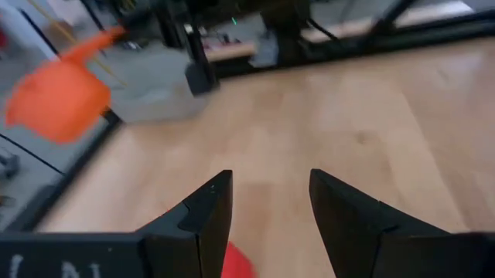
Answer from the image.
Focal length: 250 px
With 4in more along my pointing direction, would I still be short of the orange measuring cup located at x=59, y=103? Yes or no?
Yes.

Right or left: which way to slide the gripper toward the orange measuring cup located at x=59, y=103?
Left.

